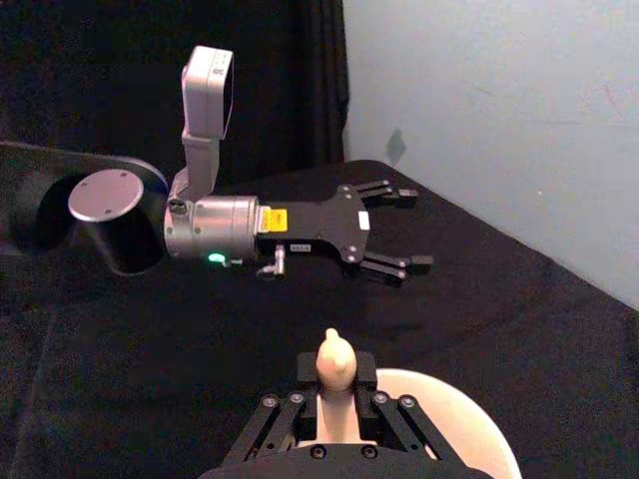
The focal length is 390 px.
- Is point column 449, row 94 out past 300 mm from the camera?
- Yes.
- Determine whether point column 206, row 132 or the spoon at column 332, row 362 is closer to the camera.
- The spoon at column 332, row 362 is closer to the camera.
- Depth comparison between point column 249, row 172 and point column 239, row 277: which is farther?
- Point column 249, row 172 is further.
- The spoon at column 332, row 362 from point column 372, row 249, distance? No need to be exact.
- Estimated: 410 mm.
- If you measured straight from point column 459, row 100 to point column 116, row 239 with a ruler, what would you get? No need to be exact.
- The distance is about 508 mm.
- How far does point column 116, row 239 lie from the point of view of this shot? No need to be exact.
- Around 312 mm.
